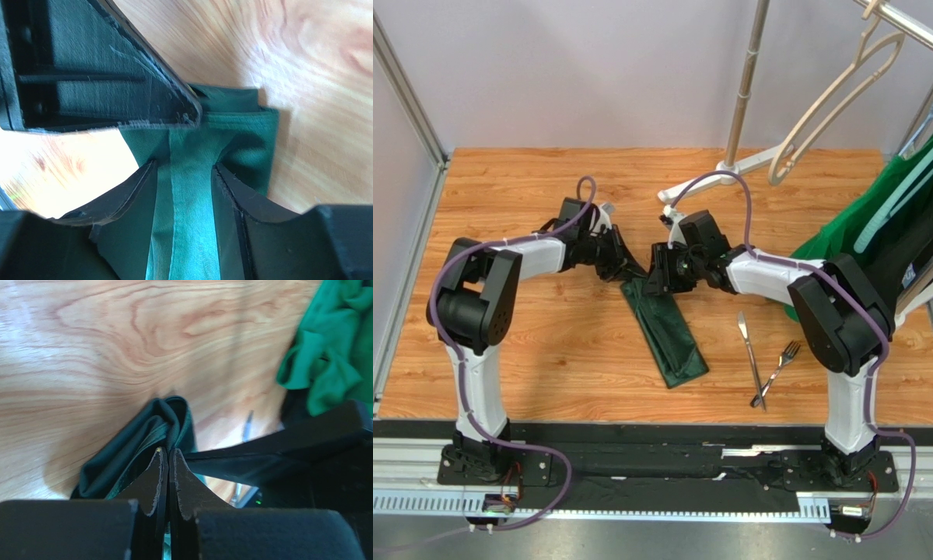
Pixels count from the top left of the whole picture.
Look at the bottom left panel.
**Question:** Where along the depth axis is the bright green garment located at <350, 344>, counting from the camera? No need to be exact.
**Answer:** 18 inches

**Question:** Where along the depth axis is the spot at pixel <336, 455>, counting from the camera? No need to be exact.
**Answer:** 6 inches

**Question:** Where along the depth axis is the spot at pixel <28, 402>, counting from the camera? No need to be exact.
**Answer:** 4 inches

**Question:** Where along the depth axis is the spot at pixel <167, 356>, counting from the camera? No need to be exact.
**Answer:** 6 inches

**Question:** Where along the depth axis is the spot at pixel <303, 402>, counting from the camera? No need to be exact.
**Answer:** 17 inches

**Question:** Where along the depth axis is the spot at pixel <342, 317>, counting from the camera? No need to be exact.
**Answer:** 18 inches

